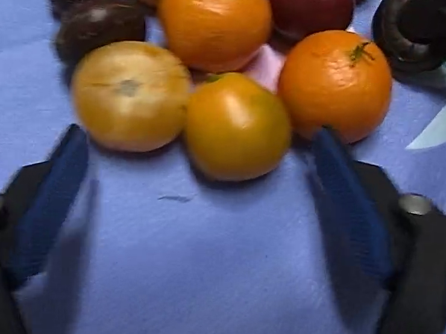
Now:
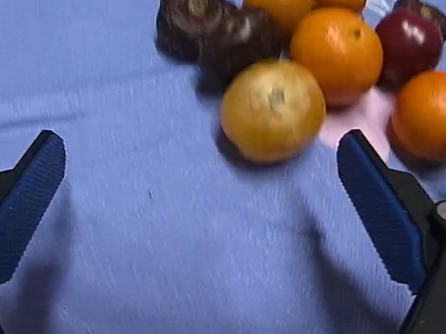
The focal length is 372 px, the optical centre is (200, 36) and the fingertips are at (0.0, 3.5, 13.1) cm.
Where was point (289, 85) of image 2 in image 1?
[126, 56]
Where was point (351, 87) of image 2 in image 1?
[222, 47]
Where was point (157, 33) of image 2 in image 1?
out of view
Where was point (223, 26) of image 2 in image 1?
out of view
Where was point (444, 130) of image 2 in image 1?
[336, 92]
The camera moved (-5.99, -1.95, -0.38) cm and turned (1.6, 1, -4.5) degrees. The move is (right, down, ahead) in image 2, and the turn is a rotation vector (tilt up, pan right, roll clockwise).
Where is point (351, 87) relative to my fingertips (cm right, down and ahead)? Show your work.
Same point in image 1: (222, 47)
Lens distortion: too large to triangulate
Depth ~ 15.5 cm
Right of the camera ~ 6.7 cm
Down from the camera ~ 2.3 cm
Offset = (right, down, depth) - fingertips = (6.7, 2.3, 15.5) - (0.0, 3.5, 13.1) = (6.7, -1.2, 2.4) cm
If I closed now, would that point be between the fingertips? no
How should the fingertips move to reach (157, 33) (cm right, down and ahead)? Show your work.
Same point in image 1: out of view, so can't triangulate
Depth ~ 18.9 cm
Right of the camera = (x - centre x) * depth / focal length = (157 - 200) * 18.9 / 372 = -2.2 cm
Down from the camera = (y - centre y) * depth / focal length = (33 - 36) * 18.9 / 372 = -0.2 cm
Offset = (right, down, depth) - fingertips = (-2.2, -0.2, 18.9) - (0.0, 3.5, 13.1) = (-2.2, -3.7, 5.8) cm
If I closed now, would that point be between the fingertips? no
